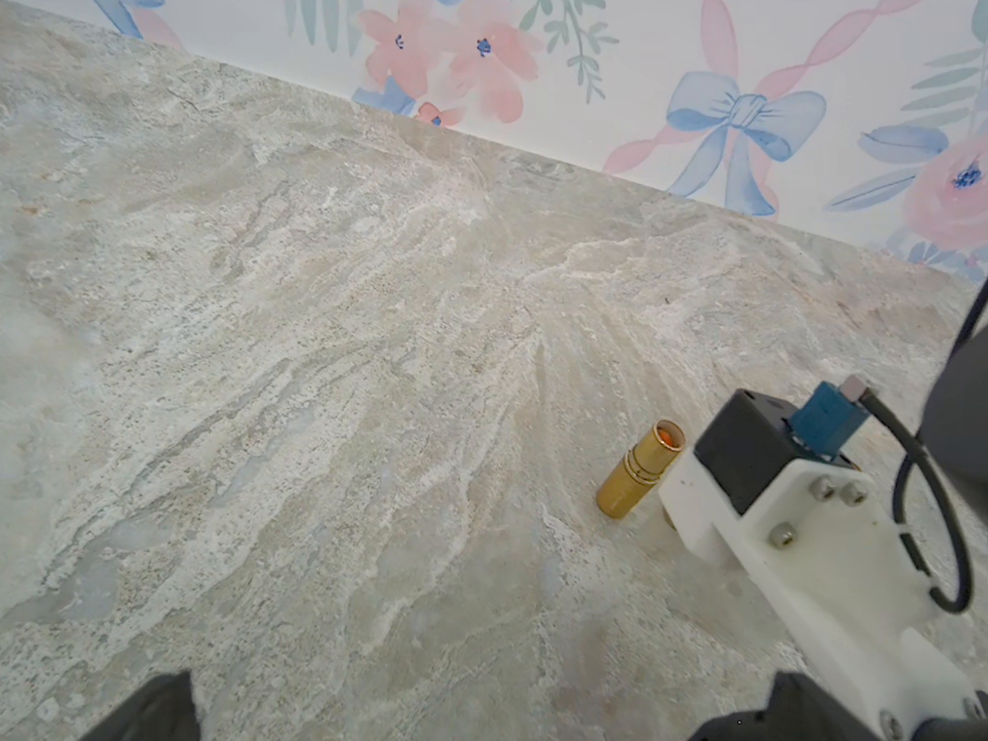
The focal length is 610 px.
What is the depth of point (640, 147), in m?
0.558
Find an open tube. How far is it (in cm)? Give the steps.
Pixel: (641, 467)
Endpoints: (602, 511), (679, 427)
Size in the image = √((679 − 602)² + (511 − 427)²) = 114 px
Actual size ≈ 5.8 cm
Distance = focal length × actual size / size in the image = 610 × 5.8 / 114 = 31.0 cm
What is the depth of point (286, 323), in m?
0.325
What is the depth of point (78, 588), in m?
0.219
